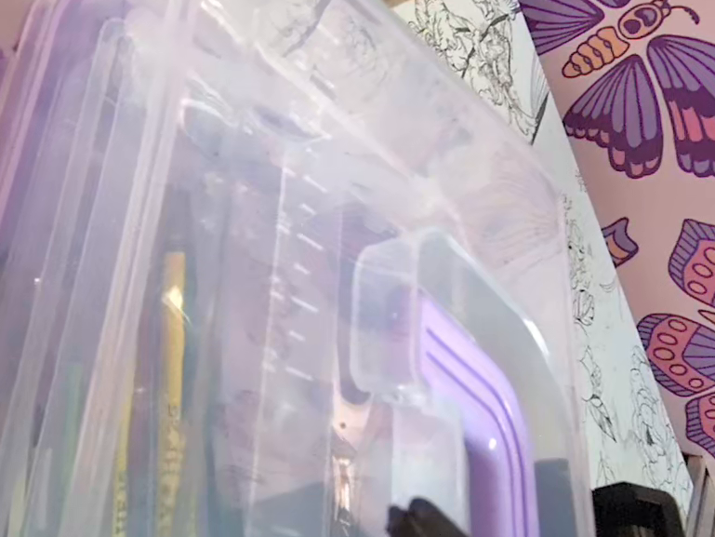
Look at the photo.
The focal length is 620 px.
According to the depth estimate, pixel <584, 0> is 64 cm from the camera.
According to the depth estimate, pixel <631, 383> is 66 cm from the camera.
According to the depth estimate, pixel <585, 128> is 69 cm from the camera.
